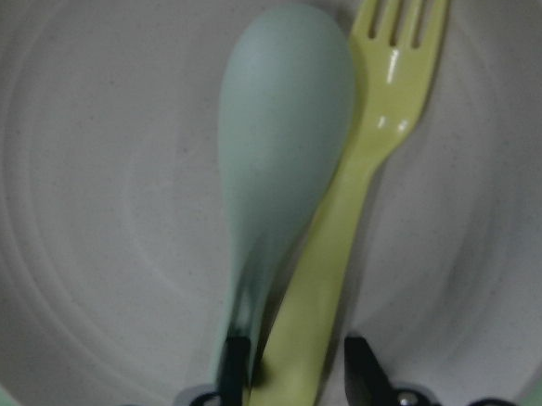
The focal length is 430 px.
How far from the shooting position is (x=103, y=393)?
0.520ft

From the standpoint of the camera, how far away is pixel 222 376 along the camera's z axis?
0.421 ft

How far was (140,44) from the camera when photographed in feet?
0.46

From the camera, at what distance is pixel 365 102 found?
0.13 meters

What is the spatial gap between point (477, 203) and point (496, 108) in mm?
27

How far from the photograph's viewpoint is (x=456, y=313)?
0.13 metres

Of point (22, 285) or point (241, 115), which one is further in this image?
point (22, 285)

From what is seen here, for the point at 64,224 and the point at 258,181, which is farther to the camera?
the point at 64,224

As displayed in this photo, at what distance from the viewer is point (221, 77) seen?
0.14m

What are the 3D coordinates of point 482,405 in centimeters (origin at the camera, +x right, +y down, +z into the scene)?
(5.3, 5.1, 10.7)

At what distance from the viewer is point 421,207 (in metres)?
0.14

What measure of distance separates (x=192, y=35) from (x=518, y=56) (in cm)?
9.2

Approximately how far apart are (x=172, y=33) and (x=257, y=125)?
0.142 ft

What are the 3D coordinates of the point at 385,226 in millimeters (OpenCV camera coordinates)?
(37, 8, 140)

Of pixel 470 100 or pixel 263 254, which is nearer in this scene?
pixel 470 100

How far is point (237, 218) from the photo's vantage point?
139 mm

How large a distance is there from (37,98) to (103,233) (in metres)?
0.05

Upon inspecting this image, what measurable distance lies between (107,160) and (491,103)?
4.82 inches

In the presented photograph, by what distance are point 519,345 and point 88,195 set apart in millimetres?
145

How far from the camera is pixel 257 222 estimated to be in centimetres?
13.8

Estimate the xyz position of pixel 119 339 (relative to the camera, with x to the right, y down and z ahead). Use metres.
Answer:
(-0.058, 0.052, 0.162)
